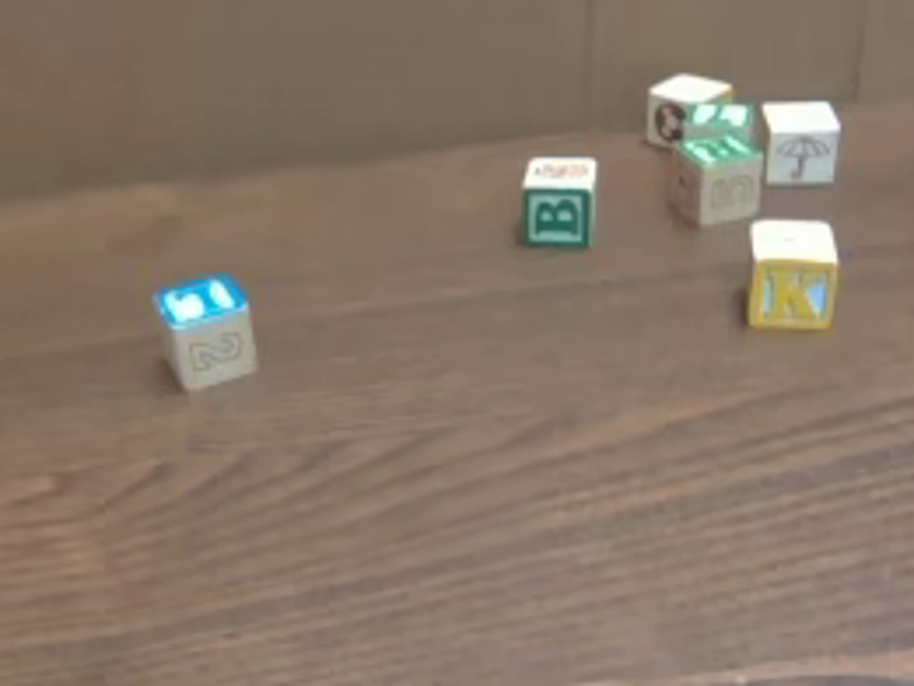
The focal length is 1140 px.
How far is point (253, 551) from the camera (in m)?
0.359
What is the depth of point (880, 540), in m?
0.335
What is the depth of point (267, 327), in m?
0.480
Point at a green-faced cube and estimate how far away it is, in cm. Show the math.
Location: (558, 176)
Edges: (560, 159), (560, 246)
Span in the image = 246 - 159 = 87 px
Real span ≈ 3.9 cm
Depth = focal length · real span / span in the image = 1140 · 3.9 / 87 = 51.1 cm
